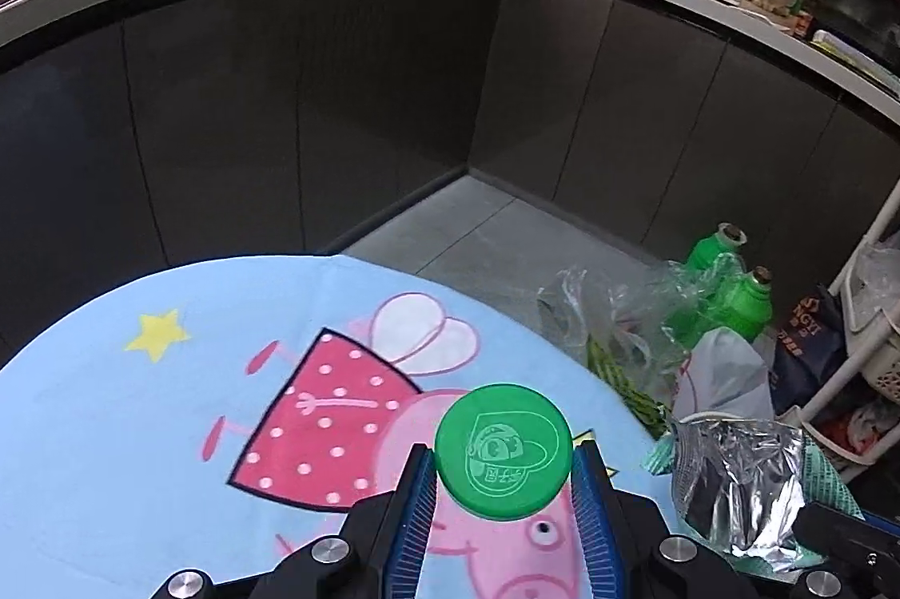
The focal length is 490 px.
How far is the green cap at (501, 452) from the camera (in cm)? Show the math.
Actual size ≈ 3.5 cm
Endpoints: (450, 495), (556, 407)
Size in pixels = √((556 - 450)² + (495 - 407)²) = 138 px
Distance = focal length × actual size / size in pixels = 490 × 3.5 / 138 = 12.4 cm
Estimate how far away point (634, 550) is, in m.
0.08
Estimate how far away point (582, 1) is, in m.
1.04
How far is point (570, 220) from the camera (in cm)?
149.2
